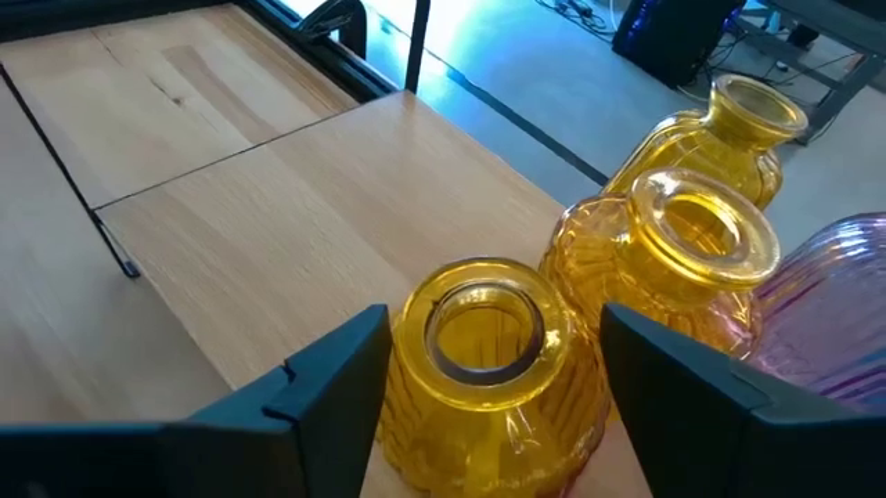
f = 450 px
The yellow vase seen at [496, 407] is at a depth of 9.4 centimetres.
Laterally, the amber vase seen at [662, 249] lies away from the gripper tips by 4.7 centimetres to the right.
Along where the gripper points, the separation between its tips and the amber vase seen at [662, 249] is 2.0 centimetres.
